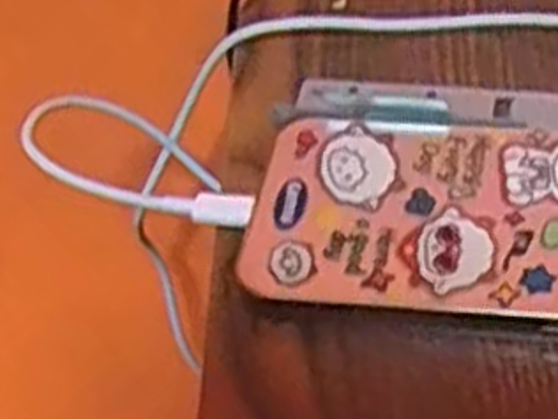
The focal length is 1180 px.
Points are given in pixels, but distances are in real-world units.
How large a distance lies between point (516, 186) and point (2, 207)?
0.246 m

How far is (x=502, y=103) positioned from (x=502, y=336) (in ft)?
0.285

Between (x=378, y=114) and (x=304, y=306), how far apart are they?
2.81 inches

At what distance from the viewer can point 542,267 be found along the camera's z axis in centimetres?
29.8

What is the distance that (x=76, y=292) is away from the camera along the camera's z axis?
55.6 centimetres

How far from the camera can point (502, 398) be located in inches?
11.14

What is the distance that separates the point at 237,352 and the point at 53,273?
0.257 meters

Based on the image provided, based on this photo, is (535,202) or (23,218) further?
(23,218)

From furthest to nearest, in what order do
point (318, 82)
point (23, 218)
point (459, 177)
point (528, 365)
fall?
point (23, 218) → point (318, 82) → point (459, 177) → point (528, 365)

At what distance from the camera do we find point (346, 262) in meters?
0.306

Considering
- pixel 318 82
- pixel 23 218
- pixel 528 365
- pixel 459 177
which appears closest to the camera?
pixel 528 365

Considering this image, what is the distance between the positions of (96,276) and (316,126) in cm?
24.1

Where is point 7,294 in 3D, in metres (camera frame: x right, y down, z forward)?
(-0.120, 0.038, 0.538)

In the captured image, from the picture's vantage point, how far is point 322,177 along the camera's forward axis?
0.327 metres

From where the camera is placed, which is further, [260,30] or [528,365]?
[260,30]

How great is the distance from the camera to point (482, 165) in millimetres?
325

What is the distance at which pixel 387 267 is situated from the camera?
0.991 ft

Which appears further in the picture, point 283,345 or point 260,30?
point 260,30

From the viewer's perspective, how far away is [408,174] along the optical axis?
0.325 meters

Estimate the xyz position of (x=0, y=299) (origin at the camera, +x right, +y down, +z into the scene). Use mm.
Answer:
(-122, 40, 537)

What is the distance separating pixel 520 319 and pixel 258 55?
0.443 ft

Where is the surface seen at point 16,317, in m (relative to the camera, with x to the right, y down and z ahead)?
(-0.119, 0.049, 0.551)

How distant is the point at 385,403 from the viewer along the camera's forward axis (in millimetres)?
285
